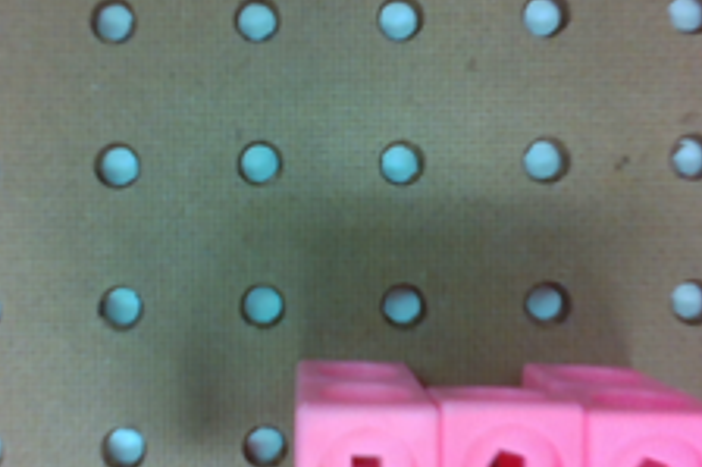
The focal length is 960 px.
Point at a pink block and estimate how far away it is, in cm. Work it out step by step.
Location: (365, 415)
Edges: (296, 452), (437, 452)
Size in pixels = 437 - 296 = 141 px
True size: about 1.9 cm
Depth = focal length * true size / size in pixels = 960 * 1.9 / 141 = 12.9 cm
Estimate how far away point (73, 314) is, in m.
0.17
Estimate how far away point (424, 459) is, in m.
0.13
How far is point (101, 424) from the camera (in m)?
0.17
